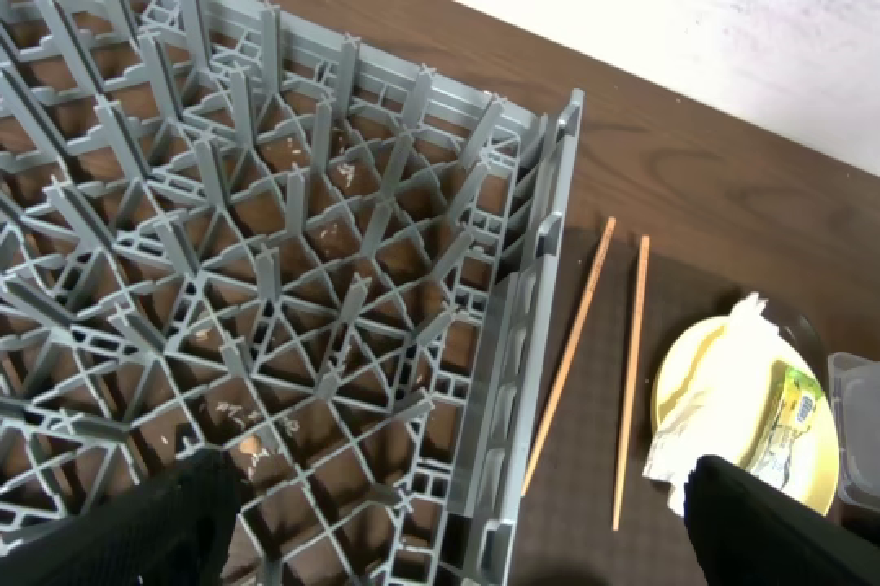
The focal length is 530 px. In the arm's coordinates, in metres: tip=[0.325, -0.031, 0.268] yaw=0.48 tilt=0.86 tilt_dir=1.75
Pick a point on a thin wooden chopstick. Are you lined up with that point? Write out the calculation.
Thin wooden chopstick: at (610, 225)
Where the gripper would land if lowered vertically: (320, 486)
Error right in the image ≈ 0.225 m
Error up in the image ≈ 0.216 m
Image right, in the arm's axes = (cos(yaw), sin(yaw)) = (cos(0.48), sin(0.48)) = (0.887, 0.462)
Image up, in the arm's axes = (-sin(yaw), cos(yaw)) = (-0.462, 0.887)
Move = error right × image right + error up × image up = 0.225 × (0.887, 0.462) + 0.216 × (-0.462, 0.887) = (0.100, 0.296) m
Target = tip + move = (0.325, -0.031) + (0.100, 0.296) = (0.425, 0.265) m
Length of the move = √(0.100² + 0.296²) = 0.312 m
Lined up (within 0.02 m)? 0.312 ≥ 0.02, so no
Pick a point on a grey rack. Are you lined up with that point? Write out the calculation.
Grey rack: at (251, 210)
Where the gripper would land if lowered vertically: (320, 486)
Error right in the image ≈ -0.065 m
Error up in the image ≈ 0.184 m
Image right, in the arm's axes = (cos(yaw), sin(yaw)) = (cos(0.48), sin(0.48)) = (0.887, 0.462)
Image up, in the arm's axes = (-sin(yaw), cos(yaw)) = (-0.462, 0.887)
Move = error right × image right + error up × image up = -0.065 × (0.887, 0.462) + 0.184 × (-0.462, 0.887) = (-0.143, 0.133) m
Target = tip + move = (0.325, -0.031) + (-0.143, 0.133) = (0.182, 0.102) m
Length of the move = √((-0.143)² + 0.133²) = 0.195 m
Lined up (within 0.02 m)? 0.195 ≥ 0.02, so no
